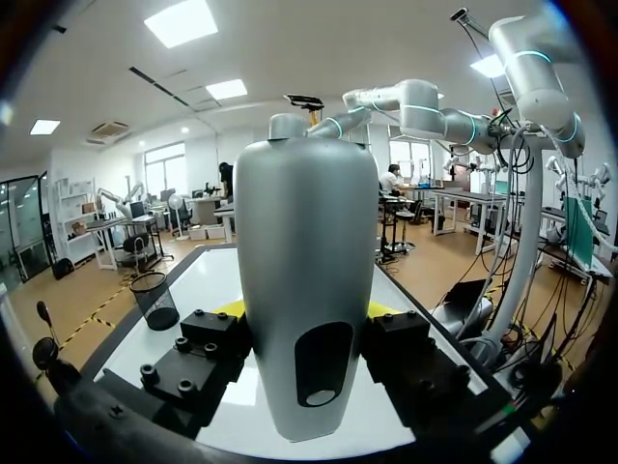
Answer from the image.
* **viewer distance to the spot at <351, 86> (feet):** 9.7
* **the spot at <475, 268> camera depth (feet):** 5.7
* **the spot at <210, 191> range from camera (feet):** 14.0
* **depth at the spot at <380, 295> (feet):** 1.3
